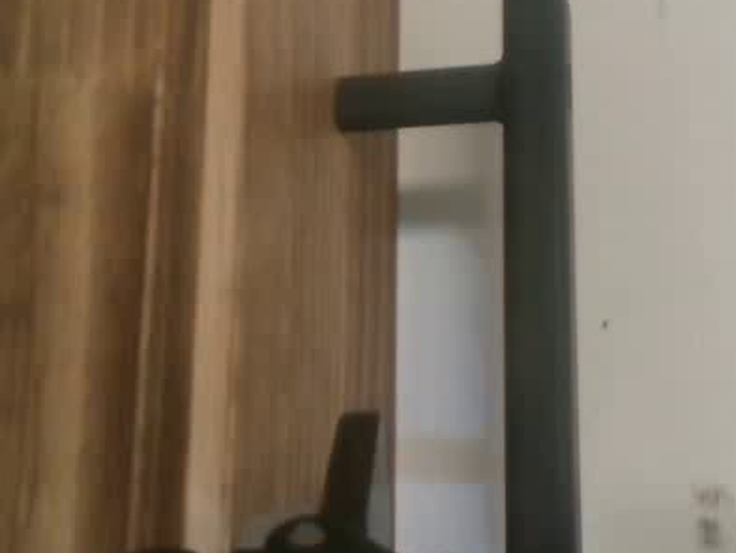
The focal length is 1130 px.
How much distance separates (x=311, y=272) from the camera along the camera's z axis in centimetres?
24.4

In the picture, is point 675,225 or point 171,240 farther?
point 675,225

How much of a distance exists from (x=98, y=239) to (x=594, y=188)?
164 millimetres

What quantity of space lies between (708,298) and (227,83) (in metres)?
0.158

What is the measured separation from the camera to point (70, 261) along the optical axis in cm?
19.5

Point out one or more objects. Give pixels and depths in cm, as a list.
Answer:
- handle bar (540, 317): 24.3 cm

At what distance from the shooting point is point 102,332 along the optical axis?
0.630ft

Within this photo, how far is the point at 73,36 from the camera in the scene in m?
0.202

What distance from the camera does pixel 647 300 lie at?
1.003ft

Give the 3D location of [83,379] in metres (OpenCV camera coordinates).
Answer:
(-0.047, 0.017, 0.192)

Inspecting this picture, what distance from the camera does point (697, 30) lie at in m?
0.314

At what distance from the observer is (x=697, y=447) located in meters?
0.295

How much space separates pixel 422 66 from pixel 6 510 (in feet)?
0.631

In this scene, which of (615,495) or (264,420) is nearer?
(264,420)

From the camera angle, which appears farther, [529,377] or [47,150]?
[529,377]

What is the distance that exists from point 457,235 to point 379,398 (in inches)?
2.20

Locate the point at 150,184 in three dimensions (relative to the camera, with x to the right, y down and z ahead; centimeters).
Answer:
(-3.6, -1.5, 19.2)

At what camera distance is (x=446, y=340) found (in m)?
0.319
